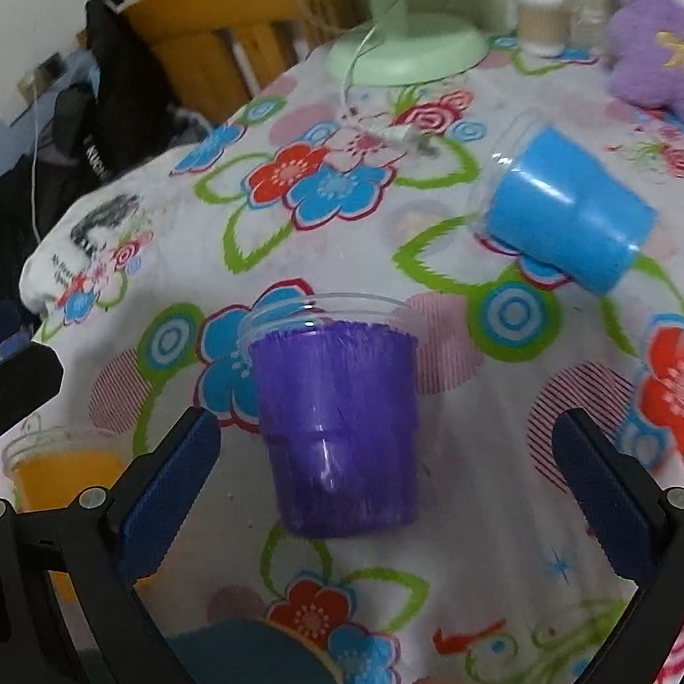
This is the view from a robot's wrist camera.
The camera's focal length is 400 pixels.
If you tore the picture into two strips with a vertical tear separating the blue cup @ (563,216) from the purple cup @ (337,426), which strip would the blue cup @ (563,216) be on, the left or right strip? Right.
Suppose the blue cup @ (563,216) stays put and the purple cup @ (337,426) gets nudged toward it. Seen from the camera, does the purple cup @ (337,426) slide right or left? Right.
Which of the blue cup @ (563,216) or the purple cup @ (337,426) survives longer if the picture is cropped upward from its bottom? The blue cup.
